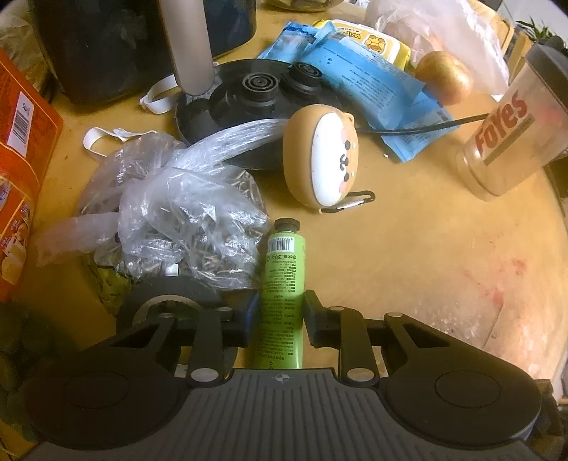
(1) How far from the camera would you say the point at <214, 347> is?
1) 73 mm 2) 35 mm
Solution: 1
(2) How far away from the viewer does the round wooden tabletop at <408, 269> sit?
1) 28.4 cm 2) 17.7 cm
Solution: 2
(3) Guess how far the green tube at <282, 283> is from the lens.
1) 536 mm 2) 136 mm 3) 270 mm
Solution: 2
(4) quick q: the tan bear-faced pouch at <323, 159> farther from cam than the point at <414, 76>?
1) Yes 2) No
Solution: 2
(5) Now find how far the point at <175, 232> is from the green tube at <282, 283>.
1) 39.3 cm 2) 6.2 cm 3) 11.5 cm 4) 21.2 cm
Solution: 2
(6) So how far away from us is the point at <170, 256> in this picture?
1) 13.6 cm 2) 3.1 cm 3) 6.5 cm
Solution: 1
